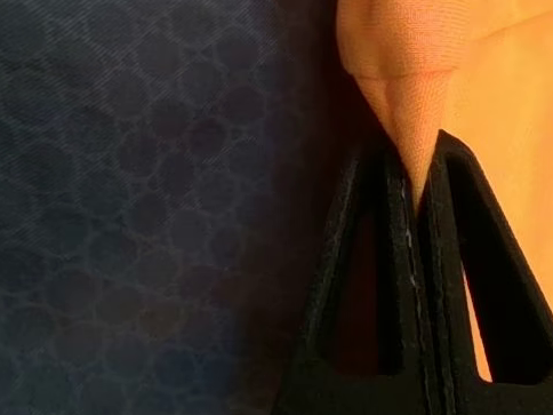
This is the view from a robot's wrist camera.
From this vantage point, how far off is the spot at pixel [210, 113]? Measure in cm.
11.2

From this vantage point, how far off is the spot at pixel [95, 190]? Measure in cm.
10.2

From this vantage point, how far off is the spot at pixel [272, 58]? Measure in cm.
11.7

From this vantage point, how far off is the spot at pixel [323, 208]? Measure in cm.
12.8

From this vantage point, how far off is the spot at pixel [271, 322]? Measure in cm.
12.5

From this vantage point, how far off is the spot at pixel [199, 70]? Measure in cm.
11.0

